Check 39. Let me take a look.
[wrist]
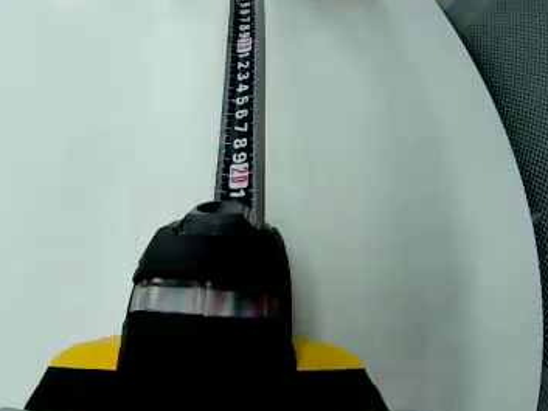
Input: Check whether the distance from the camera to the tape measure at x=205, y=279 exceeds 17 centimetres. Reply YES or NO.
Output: NO.
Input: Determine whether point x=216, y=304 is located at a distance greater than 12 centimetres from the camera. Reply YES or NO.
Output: NO.
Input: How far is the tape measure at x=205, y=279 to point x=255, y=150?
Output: 11 centimetres or so.
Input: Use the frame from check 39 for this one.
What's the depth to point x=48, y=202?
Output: Around 16 centimetres.
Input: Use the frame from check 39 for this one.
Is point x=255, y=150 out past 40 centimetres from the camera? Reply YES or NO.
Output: NO.
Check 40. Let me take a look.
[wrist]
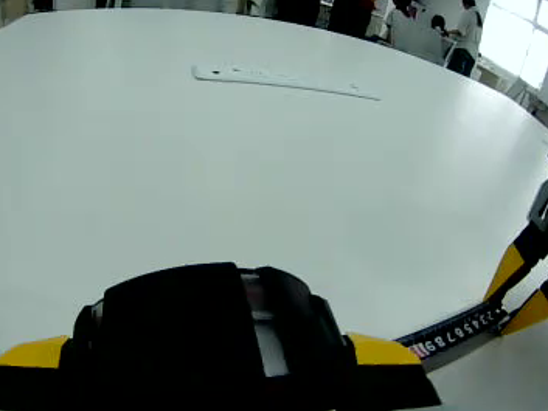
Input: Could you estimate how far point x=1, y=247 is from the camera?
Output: Looks like 14 centimetres.
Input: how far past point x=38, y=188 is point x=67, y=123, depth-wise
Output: Around 7 centimetres, I think.
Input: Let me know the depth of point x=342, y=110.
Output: That's 41 centimetres.
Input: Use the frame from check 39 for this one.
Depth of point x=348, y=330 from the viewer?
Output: 15 centimetres.
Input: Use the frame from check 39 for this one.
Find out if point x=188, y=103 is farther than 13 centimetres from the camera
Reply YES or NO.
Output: YES.
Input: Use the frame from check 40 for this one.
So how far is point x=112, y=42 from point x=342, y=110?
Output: I get 39 centimetres.
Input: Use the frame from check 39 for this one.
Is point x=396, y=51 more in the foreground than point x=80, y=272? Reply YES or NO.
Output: NO.
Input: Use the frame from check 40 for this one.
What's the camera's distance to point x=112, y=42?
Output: Looks like 46 centimetres.
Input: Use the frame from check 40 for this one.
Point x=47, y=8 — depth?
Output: 357 centimetres from the camera.
